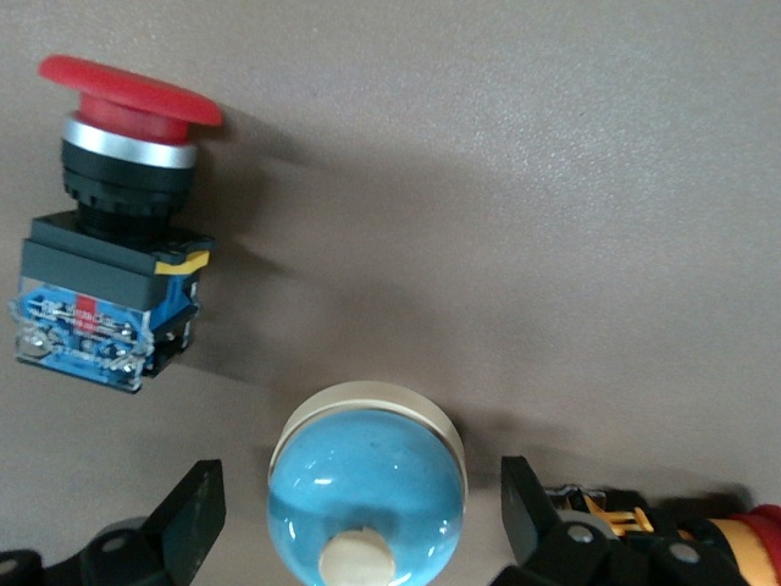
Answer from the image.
Q1. So is the red push button left of the fingers, or right of them?
A1. left

Q2. State the distance between the gripper fingertips and the blue bell. Report lengths in inches. Number only.
A2. 1.6

Q3. What distance separates the red push button from the camera? Report lengths in inches. Number only.
A3. 4.6

